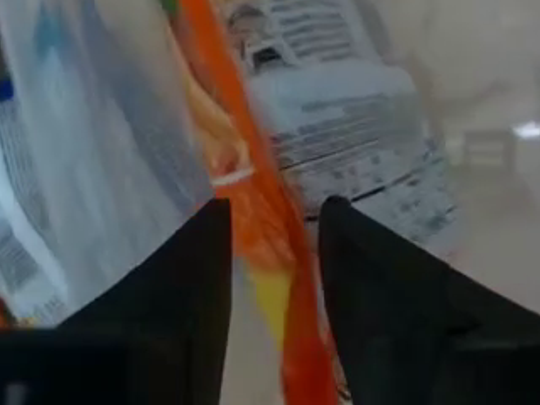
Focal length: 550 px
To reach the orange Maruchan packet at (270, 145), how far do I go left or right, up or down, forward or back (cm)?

left 0.3, up 1.6, forward 0.5

